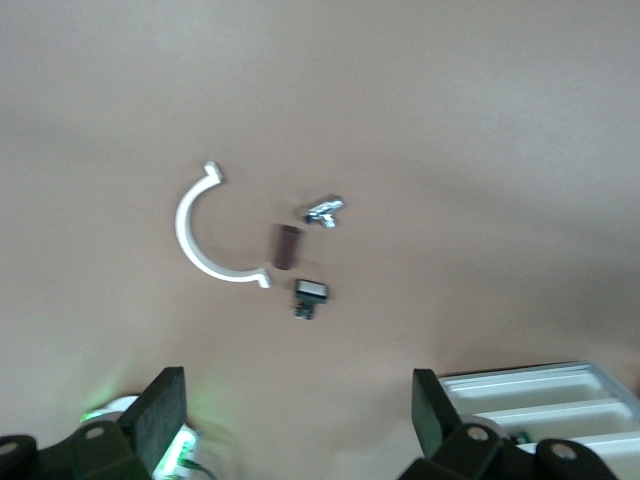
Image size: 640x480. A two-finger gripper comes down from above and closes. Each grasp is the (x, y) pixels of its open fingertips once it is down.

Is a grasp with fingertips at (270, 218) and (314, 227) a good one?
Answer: No

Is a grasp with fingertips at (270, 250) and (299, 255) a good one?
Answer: Yes

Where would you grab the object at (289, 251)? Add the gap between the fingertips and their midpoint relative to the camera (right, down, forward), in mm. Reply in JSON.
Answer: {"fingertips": [[271, 243], [301, 250]], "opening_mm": 46, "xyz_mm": [-54, 4, 584]}

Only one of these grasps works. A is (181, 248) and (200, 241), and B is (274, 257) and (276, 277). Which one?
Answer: A

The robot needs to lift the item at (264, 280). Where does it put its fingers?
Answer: [[177, 247], [203, 241]]

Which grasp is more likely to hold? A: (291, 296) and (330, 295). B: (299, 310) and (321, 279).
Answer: A

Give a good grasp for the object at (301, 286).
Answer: [[289, 292], [330, 298]]

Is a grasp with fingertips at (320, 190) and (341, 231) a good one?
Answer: Yes

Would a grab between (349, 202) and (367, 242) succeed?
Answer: No

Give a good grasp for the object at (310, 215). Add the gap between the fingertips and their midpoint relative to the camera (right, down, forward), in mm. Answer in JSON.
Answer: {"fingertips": [[316, 197], [335, 229]], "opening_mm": 57, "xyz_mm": [4, -44, 567]}

